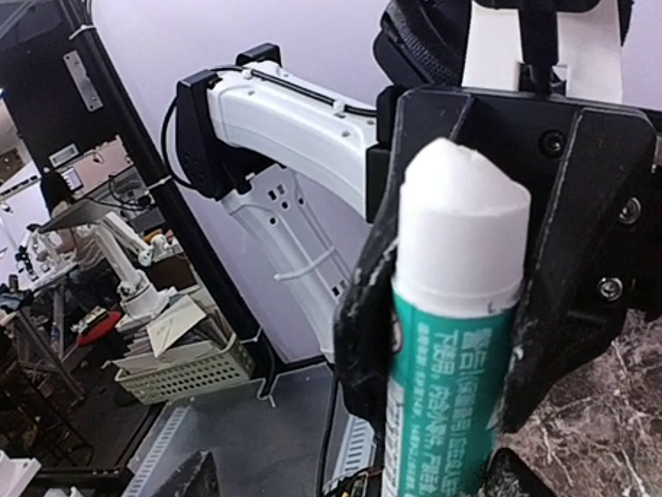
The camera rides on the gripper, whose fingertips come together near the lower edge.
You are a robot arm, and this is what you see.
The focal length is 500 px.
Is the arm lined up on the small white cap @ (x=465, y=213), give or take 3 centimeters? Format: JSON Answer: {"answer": false}
